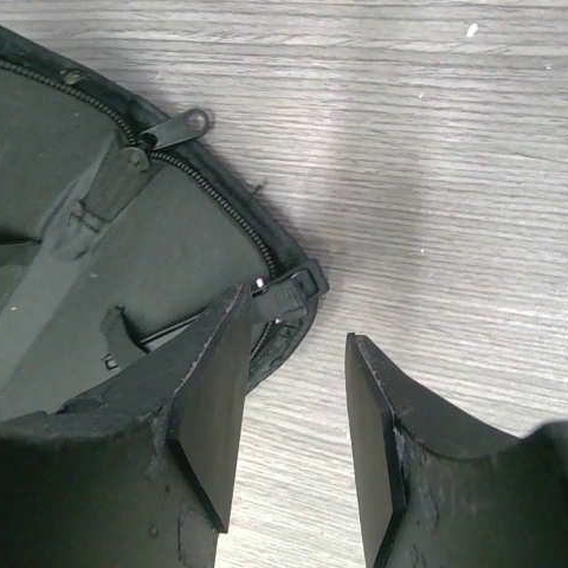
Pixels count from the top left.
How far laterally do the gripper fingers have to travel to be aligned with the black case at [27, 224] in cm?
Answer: 10.5 centimeters to the left
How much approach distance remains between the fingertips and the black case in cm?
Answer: ~6.4 centimeters
